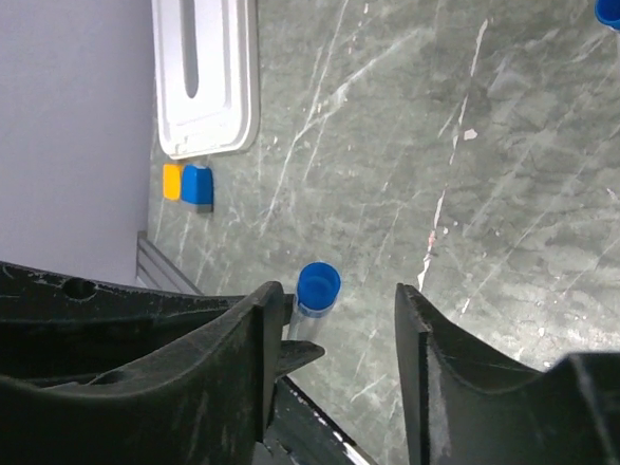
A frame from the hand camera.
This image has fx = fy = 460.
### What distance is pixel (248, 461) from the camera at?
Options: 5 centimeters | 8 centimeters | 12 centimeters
12 centimeters

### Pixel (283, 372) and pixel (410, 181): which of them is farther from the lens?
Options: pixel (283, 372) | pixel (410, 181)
pixel (410, 181)

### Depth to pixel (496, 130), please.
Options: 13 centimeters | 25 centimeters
25 centimeters

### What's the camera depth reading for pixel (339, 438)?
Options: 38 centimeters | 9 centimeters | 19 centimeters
38 centimeters

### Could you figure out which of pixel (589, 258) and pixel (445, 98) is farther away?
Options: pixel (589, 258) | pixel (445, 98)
pixel (445, 98)

